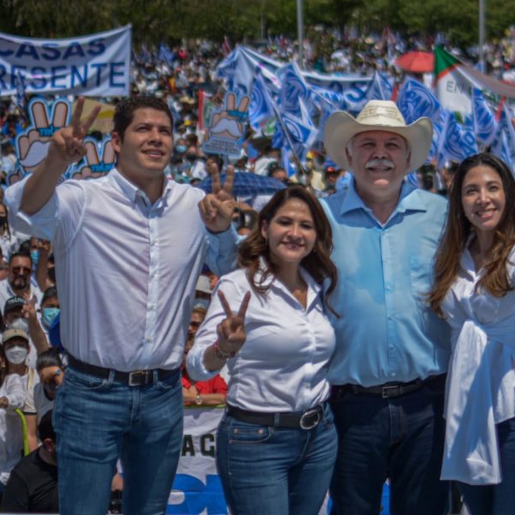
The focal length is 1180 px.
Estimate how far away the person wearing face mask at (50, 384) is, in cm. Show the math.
Edges: (50, 348), (43, 416)
Real span ≈ 35.2 cm
Apparent span = √((50 − 43)² + (416 − 348)²) = 68 px
Distance = focal length × real span ÷ apparent span = 1180 × 35.2 ÷ 68 = 610.8 cm
